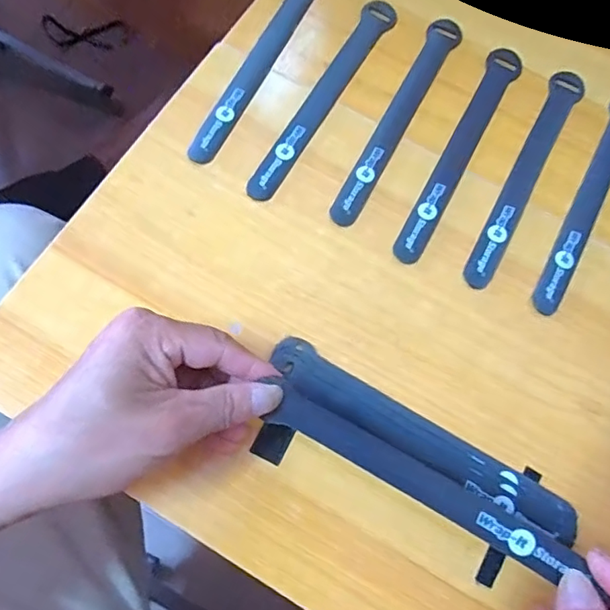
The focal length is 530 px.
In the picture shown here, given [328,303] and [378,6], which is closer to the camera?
[328,303]

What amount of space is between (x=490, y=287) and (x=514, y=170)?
0.10 meters

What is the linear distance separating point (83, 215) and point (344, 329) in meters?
0.19

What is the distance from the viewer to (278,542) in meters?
0.30

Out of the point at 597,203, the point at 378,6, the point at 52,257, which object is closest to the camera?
the point at 52,257

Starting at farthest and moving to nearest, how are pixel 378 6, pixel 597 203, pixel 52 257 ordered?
pixel 378 6, pixel 597 203, pixel 52 257

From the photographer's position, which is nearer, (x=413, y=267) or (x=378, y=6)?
(x=413, y=267)

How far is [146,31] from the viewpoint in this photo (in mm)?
1099

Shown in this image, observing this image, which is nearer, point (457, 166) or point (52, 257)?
point (52, 257)

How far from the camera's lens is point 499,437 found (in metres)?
0.33

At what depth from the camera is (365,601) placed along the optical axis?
29.5 centimetres

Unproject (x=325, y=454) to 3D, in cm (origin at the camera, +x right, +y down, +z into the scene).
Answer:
(1.2, 8.9, 31.6)

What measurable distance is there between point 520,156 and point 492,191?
3.9 centimetres

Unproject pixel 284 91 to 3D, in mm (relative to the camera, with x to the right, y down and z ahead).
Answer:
(-15, -157, 392)

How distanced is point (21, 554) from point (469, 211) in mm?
387

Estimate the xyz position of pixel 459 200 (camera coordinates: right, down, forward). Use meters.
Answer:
(0.109, -0.074, 0.375)

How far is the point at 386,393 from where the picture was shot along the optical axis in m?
0.33

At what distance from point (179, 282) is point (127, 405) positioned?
0.407ft

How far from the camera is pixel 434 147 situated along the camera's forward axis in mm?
387

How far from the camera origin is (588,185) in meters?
0.38

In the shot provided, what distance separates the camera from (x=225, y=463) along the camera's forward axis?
309mm

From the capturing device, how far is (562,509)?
0.31 m

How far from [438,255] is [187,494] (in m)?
0.22
